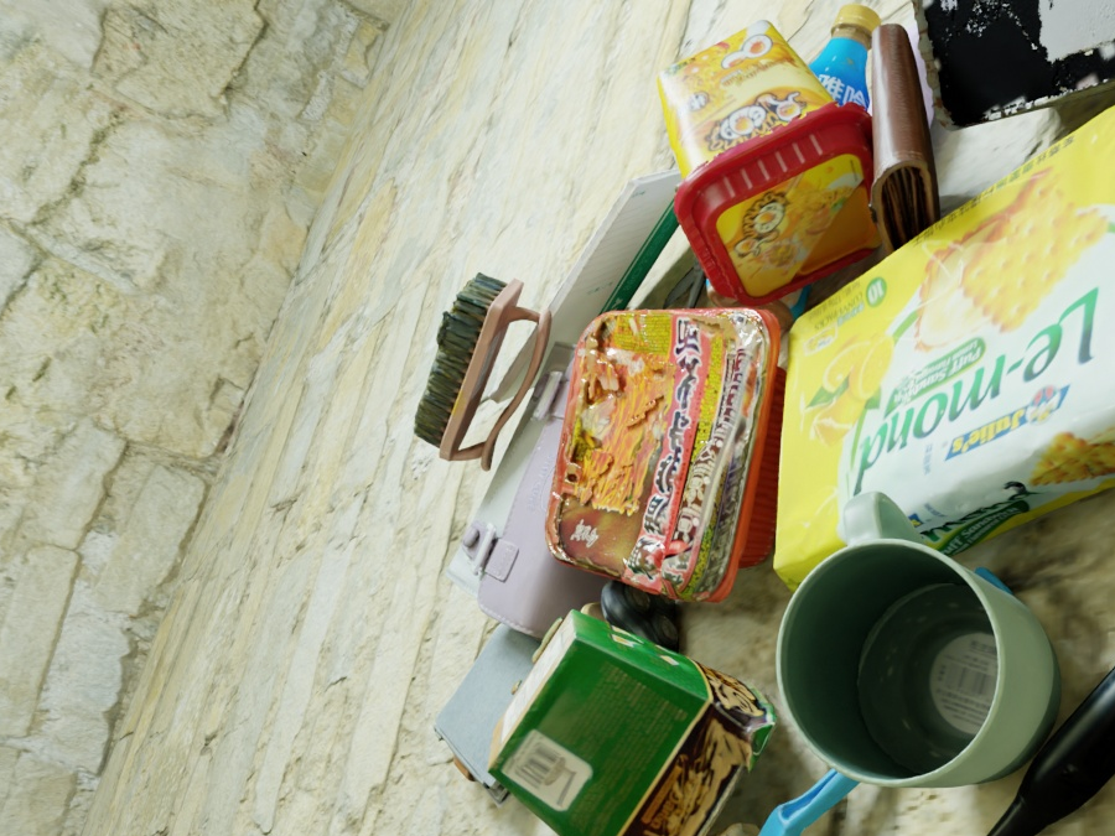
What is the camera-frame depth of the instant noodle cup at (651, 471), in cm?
67.6
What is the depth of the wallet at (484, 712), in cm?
81.2
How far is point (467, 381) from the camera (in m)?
0.789
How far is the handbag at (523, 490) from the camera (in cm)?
80.4
